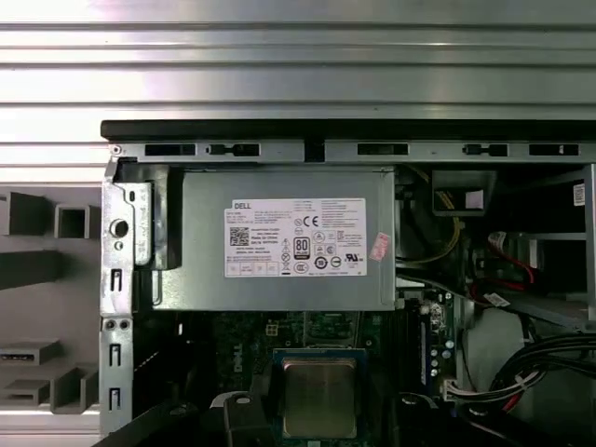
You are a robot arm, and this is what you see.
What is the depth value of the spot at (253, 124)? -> From where the picture was taken, the spot at (253, 124) is about 19.1 centimeters away.
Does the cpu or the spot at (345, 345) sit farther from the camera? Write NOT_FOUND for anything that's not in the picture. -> Ranking the cpu and the spot at (345, 345) by depth, the farther comes out as the spot at (345, 345).
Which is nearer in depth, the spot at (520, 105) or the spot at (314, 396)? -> For the spot at (520, 105) versus the spot at (314, 396), closer to the camera is the spot at (314, 396).
